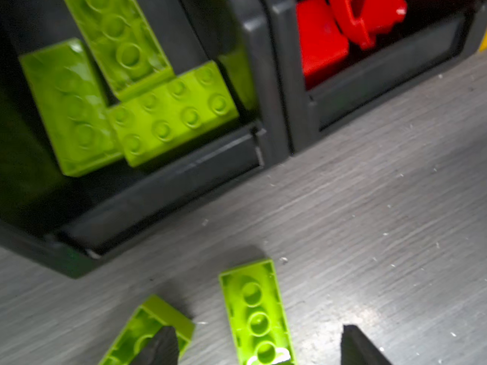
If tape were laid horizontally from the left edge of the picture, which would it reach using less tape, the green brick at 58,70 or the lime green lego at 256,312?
the green brick
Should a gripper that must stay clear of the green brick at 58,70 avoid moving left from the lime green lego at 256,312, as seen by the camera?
yes
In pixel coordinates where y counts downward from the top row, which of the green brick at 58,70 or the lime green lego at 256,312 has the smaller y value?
the green brick
